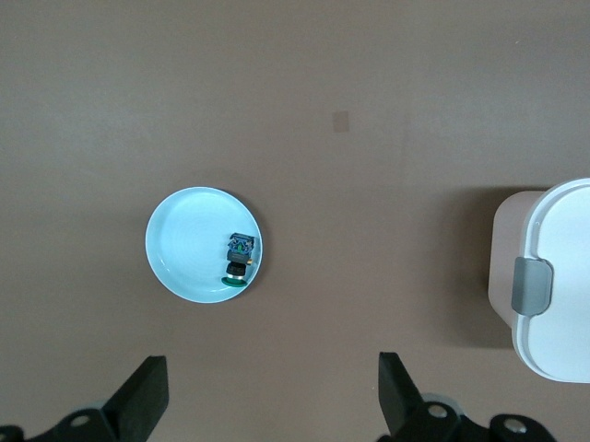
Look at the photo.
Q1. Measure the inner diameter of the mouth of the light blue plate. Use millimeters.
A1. 174

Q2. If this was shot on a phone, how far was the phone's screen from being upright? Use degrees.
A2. 81

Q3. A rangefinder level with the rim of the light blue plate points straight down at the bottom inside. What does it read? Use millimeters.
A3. 17

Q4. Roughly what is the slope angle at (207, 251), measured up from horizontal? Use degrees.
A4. 0

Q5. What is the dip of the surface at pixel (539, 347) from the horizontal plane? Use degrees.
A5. 2

